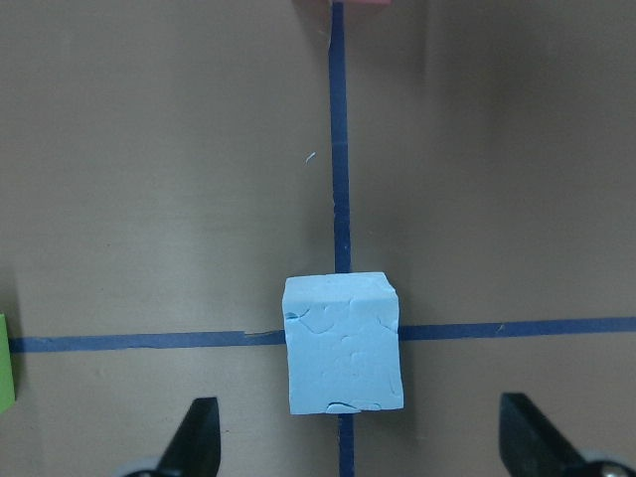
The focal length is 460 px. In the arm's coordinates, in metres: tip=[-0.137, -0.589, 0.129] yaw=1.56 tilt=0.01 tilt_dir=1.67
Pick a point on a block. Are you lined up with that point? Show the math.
Block: at (341, 315)
Where the gripper would land: (344, 337)
Gap right in the picture ≈ -0.002 m
Gap up in the picture ≈ 0.011 m
Picture right, in the arm's axes = (cos(yaw), sin(yaw)) = (cos(1.56), sin(1.56)) = (0.011, 1.000)
Picture up, in the arm's axes = (-sin(yaw), cos(yaw)) = (-1.000, 0.011)
Move = gap right * picture right + gap up * picture up = -0.002 * (0.011, 1.000) + 0.011 * (-1.000, 0.011) = (-0.011, -0.002) m
Target = tip + move = (-0.137, -0.589) + (-0.011, -0.002) = (-0.148, -0.591) m
Distance to move = sqrt((-0.011)^2 + (-0.002)^2) = 0.011 m
Lined up (within 0.02 m)? 0.011 < 0.02, so yes
